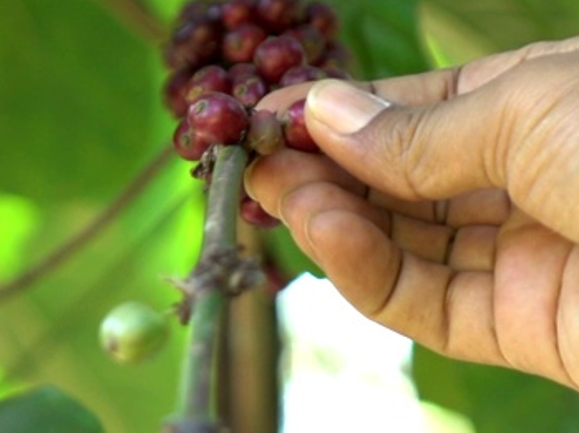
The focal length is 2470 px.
The coffee cherry at [133, 332] — how wide is it in reality? Answer in a sentence.
I'd estimate 1.3 cm.
what is distance of the cluster of coffee cherries at [246, 73] to the camera
Answer in a sentence.
I'd say 53.6 cm.
